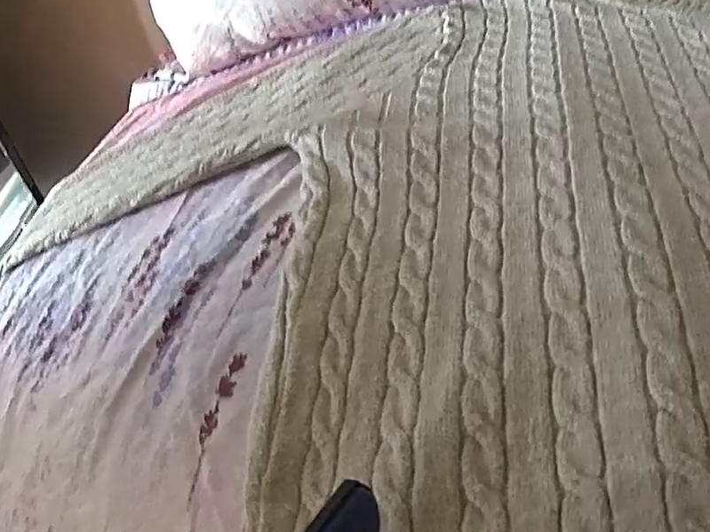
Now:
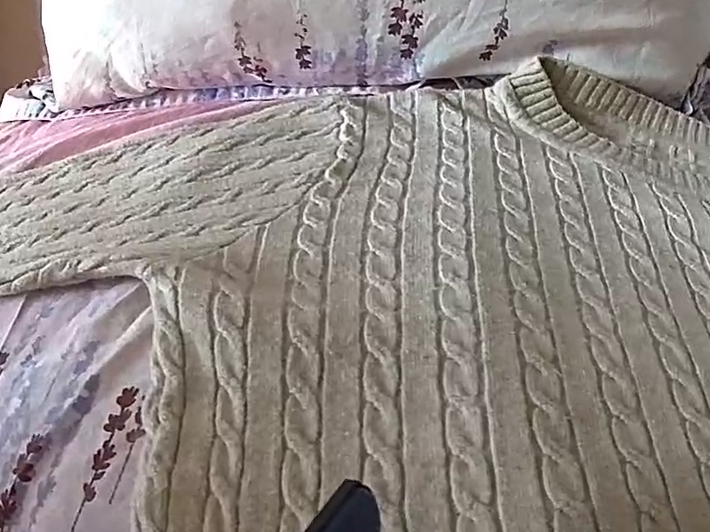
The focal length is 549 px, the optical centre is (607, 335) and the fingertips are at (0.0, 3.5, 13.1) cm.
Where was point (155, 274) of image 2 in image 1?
[302, 133]
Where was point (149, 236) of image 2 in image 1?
[294, 120]
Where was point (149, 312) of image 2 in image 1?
[299, 166]
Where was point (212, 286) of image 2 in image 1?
[349, 130]
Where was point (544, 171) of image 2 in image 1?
[620, 25]
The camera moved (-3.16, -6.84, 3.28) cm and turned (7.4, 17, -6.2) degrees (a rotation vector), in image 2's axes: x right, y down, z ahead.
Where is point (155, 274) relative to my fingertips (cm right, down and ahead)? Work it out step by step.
In image 1: (302, 133)
Lens distortion: too large to triangulate
Depth ≈ 15.5 cm
Right of the camera ≈ -17.2 cm
Down from the camera ≈ -2.3 cm
Offset = (right, down, depth) - fingertips = (-17.2, -2.3, 15.5) - (0.0, 3.5, 13.1) = (-17.2, -5.8, 2.4) cm
Between the fingers? no
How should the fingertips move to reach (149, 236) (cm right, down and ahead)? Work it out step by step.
In image 1: (294, 120)
Lens distortion: too large to triangulate
Depth ≈ 17.6 cm
Right of the camera ≈ -20.2 cm
Down from the camera ≈ -4.3 cm
Offset = (right, down, depth) - fingertips = (-20.2, -4.3, 17.6) - (0.0, 3.5, 13.1) = (-20.2, -7.8, 4.5) cm
Between the fingers? no
